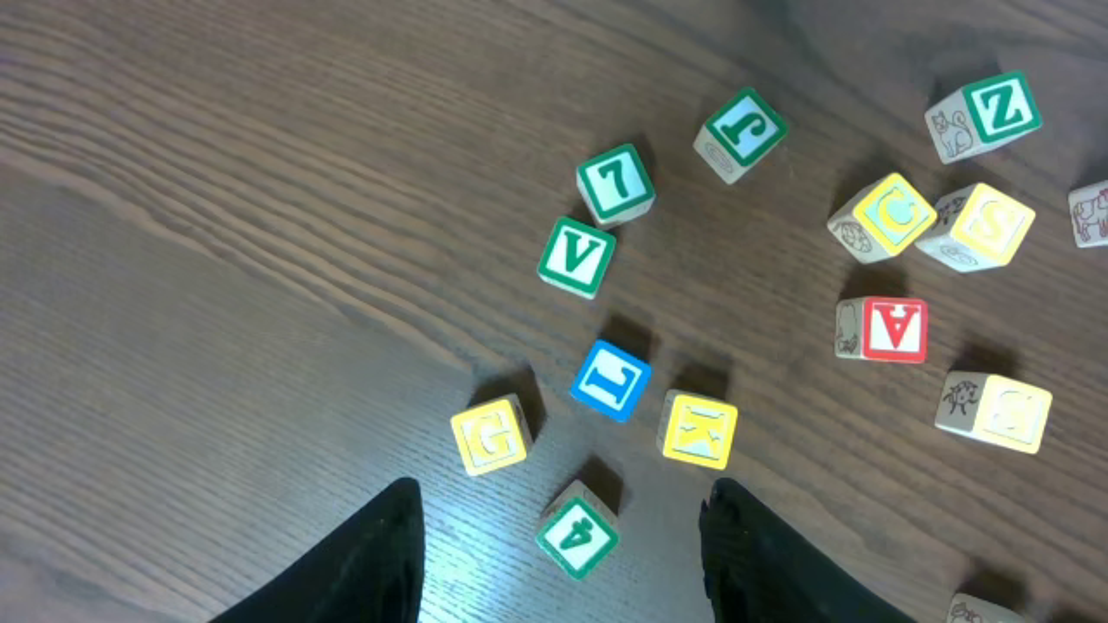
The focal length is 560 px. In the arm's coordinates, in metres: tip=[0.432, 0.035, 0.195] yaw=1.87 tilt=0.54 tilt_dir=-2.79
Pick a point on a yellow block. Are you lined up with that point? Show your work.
Yellow block: at (490, 438)
Spot straight below the gripper: (567, 407)
Offset right in the picture ≈ -0.035 m
Offset up in the picture ≈ -0.013 m
Picture right, in the arm's axes = (cos(yaw), sin(yaw)) = (cos(1.87), sin(1.87)) = (-0.295, 0.956)
Picture up, in the arm's axes = (-sin(yaw), cos(yaw)) = (-0.956, -0.295)
Move = offset right × picture right + offset up × picture up = -0.035 × (-0.295, 0.956) + (-0.013) × (-0.956, -0.295) = (0.023, -0.030) m
Target = tip + move = (0.432, 0.035) + (0.023, -0.030) = (0.455, 0.005) m
Distance to move = √(0.023² + (-0.030)²) = 0.038 m
Lined up (within 0.02 m)? 0.038 ≥ 0.02, so no
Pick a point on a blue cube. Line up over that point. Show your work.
Blue cube: at (613, 378)
Spot straight below the gripper: (567, 407)
Offset right in the picture ≈ 0.022 m
Offset up in the picture ≈ 0.016 m
Picture right, in the arm's axes = (cos(yaw), sin(yaw)) = (cos(1.87), sin(1.87)) = (-0.295, 0.956)
Picture up, in the arm's axes = (-sin(yaw), cos(yaw)) = (-0.956, -0.295)
Move = offset right × picture right + offset up × picture up = 0.022 × (-0.295, 0.956) + 0.016 × (-0.956, -0.295) = (-0.022, 0.016) m
Target = tip + move = (0.432, 0.035) + (-0.022, 0.016) = (0.410, 0.051) m
Distance to move = √((-0.022)² + 0.016²) = 0.027 m
Lined up to begin with (within 0.02 m)? 0.027 ≥ 0.02, so no
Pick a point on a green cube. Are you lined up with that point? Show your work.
Green cube: at (579, 251)
Spot straight below the gripper: (567, 407)
Offset right in the picture ≈ 0.006 m
Offset up in the picture ≈ 0.076 m
Picture right, in the arm's axes = (cos(yaw), sin(yaw)) = (cos(1.87), sin(1.87)) = (-0.295, 0.956)
Picture up, in the arm's axes = (-sin(yaw), cos(yaw)) = (-0.956, -0.295)
Move = offset right × picture right + offset up × picture up = 0.006 × (-0.295, 0.956) + 0.076 × (-0.956, -0.295) = (-0.074, -0.017) m
Target = tip + move = (0.432, 0.035) + (-0.074, -0.017) = (0.358, 0.018) m
Distance to move = √((-0.074)² + (-0.017)²) = 0.076 m
Lined up (within 0.02 m)? 0.076 ≥ 0.02, so no
